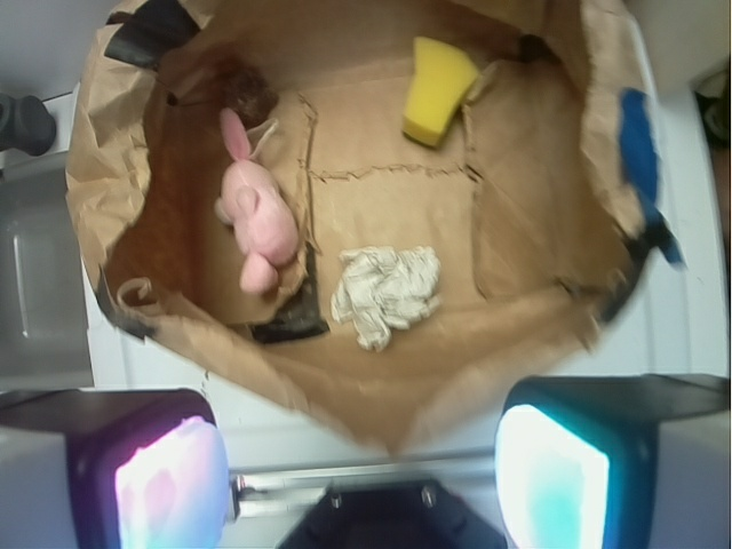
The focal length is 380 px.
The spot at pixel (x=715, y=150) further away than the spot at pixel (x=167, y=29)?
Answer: yes
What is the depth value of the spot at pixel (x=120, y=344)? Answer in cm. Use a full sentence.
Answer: The distance between the lens and the spot at pixel (x=120, y=344) is 26.2 centimeters.
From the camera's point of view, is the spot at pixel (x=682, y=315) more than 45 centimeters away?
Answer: no
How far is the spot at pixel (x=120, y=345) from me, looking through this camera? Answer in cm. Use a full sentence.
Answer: The range from the camera to the spot at pixel (x=120, y=345) is 26.2 centimeters.
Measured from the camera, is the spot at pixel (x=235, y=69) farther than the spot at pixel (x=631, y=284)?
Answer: yes
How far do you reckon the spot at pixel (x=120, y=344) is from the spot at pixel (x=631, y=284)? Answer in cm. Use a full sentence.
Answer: The Euclidean distance from the spot at pixel (x=120, y=344) to the spot at pixel (x=631, y=284) measures 29.7 centimeters.
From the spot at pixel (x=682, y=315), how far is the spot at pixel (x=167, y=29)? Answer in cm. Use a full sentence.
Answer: The distance separating the spot at pixel (x=682, y=315) and the spot at pixel (x=167, y=29) is roughly 34.5 centimeters.
